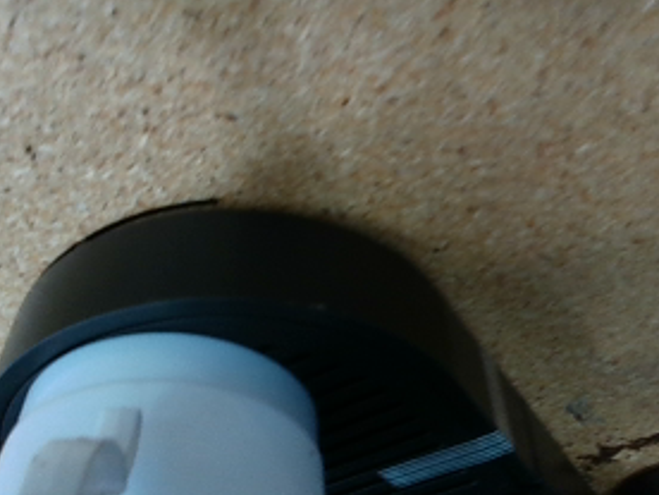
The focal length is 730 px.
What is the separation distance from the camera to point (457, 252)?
0.174 meters

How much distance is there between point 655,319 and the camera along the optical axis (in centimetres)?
19.2

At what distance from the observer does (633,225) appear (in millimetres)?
170

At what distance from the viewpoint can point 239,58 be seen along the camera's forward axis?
13.9 centimetres

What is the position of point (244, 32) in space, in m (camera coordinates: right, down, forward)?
(-0.016, -0.040, 0.135)

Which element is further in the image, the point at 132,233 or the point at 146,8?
the point at 132,233

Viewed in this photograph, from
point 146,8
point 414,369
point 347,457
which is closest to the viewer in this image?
point 146,8

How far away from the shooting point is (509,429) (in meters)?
0.182

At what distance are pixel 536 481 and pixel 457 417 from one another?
37mm

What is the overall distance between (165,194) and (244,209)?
17mm

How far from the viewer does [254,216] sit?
0.518 feet

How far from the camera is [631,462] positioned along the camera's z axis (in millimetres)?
240

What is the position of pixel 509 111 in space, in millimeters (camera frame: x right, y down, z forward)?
(37, -28, 148)

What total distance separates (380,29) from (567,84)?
1.55 inches

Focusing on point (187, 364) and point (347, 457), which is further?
point (347, 457)

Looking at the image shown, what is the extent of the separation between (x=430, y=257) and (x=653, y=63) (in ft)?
0.209

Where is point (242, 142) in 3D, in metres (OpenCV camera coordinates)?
(-0.018, -0.022, 0.152)

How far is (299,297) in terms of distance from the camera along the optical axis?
143mm

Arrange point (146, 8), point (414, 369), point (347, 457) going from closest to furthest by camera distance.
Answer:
1. point (146, 8)
2. point (414, 369)
3. point (347, 457)

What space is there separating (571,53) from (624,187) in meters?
0.038

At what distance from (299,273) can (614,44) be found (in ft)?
0.247

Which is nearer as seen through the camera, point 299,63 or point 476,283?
point 299,63

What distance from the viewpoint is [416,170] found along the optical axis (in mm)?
158
